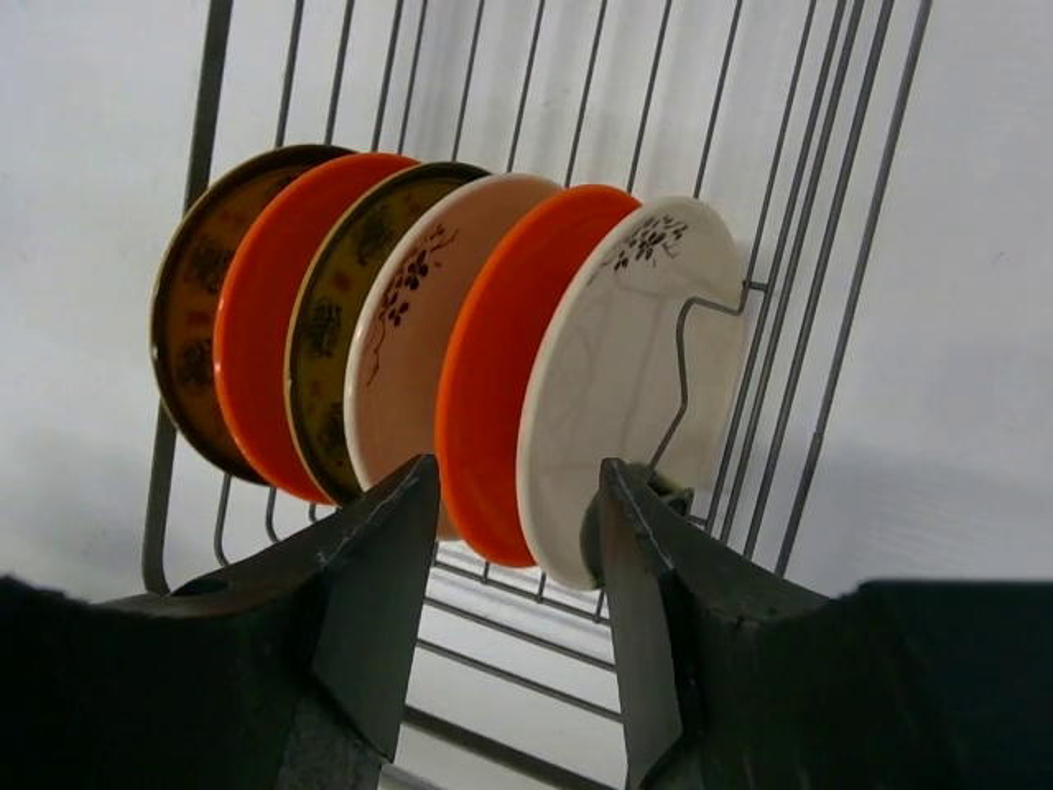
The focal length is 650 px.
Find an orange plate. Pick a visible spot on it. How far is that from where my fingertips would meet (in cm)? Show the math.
Where the fingertips would meet: at (515, 473), depth ≈ 14.9 cm
Orange plate: at (517, 292), depth ≈ 20.3 cm
Ahead = object depth − fingertip depth = 20.3 − 14.9 = 5.4 cm
Right of the fingertips ≈ -0.2 cm
Down from the fingertips ≈ -5.0 cm
Distance = √(ahead² + right² + down²) = √(5.4² + (-0.2)² + (-5.0)²) = 7.4 cm
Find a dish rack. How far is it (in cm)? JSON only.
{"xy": [846, 53], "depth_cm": 28.0}
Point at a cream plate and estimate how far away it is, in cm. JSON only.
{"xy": [601, 402], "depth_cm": 21.8}
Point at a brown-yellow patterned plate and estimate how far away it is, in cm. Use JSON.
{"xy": [206, 239], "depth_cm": 23.7}
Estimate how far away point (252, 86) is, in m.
0.375
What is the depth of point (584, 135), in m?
0.318
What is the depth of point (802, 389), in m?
0.297
